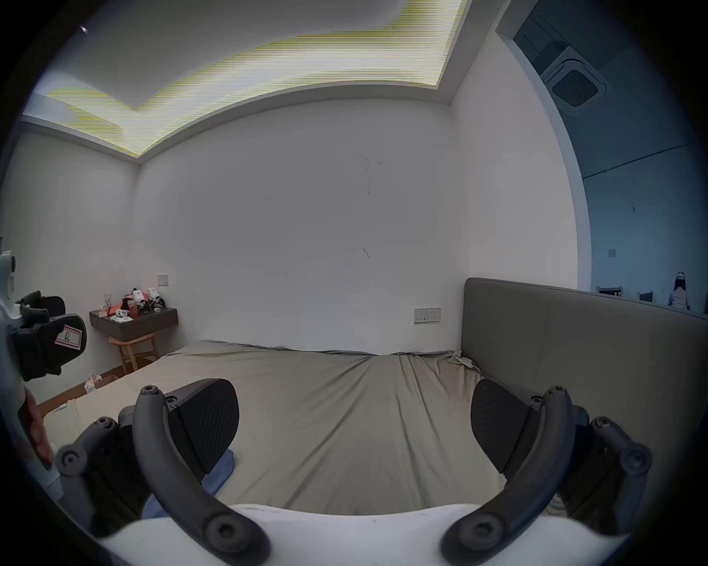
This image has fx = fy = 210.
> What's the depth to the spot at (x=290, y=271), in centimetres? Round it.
Its depth is about 132cm.
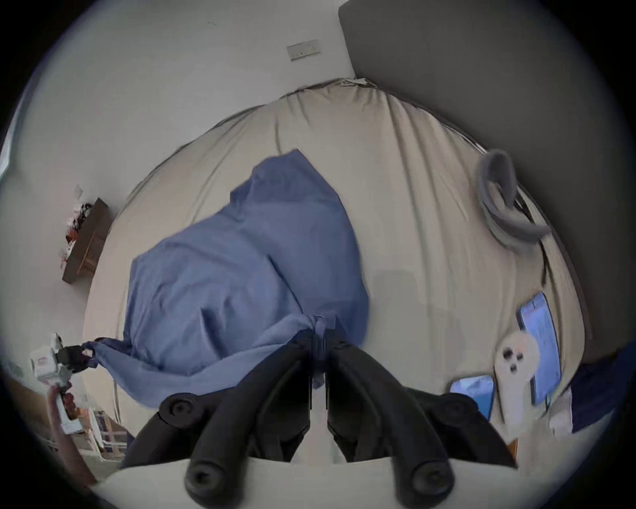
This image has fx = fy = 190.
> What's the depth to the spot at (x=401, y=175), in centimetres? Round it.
Its depth is about 33cm.
